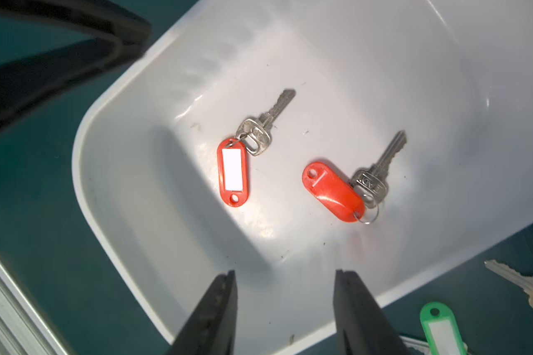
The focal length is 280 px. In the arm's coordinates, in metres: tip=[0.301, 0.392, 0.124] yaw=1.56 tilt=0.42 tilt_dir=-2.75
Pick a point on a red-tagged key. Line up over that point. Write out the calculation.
Red-tagged key: pixel (334, 192)
Spot straight below the gripper: (312, 203)
Error right in the picture ~ 0.015 m
Error up in the picture ~ 0.009 m
Picture right, in the arm's axes = (cos(yaw), sin(yaw)) = (cos(1.56), sin(1.56)) = (0.011, 1.000)
Picture up, in the arm's axes = (-sin(yaw), cos(yaw)) = (-1.000, 0.011)
Move = error right * picture right + error up * picture up = 0.015 * (0.011, 1.000) + 0.009 * (-1.000, 0.011) = (-0.009, 0.015) m
Goal = tip + move = (0.301, 0.392) + (-0.009, 0.015) = (0.292, 0.407) m
Length of the move = sqrt((-0.009)**2 + 0.015**2) = 0.017 m
Lined up before the move (within 0.02 m)? 0.017 < 0.02, so yes
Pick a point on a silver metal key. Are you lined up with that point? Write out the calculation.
Silver metal key: pixel (253, 130)
Spot straight below the gripper: (312, 203)
Error right in the picture ~ -0.043 m
Error up in the picture ~ 0.049 m
Picture right, in the arm's axes = (cos(yaw), sin(yaw)) = (cos(1.56), sin(1.56)) = (0.011, 1.000)
Picture up, in the arm's axes = (-sin(yaw), cos(yaw)) = (-1.000, 0.011)
Move = error right * picture right + error up * picture up = -0.043 * (0.011, 1.000) + 0.049 * (-1.000, 0.011) = (-0.049, -0.042) m
Goal = tip + move = (0.301, 0.392) + (-0.049, -0.042) = (0.252, 0.350) m
Length of the move = sqrt((-0.049)**2 + (-0.042)**2) = 0.065 m
Lined up (within 0.02 m)? 0.065 >= 0.02, so no
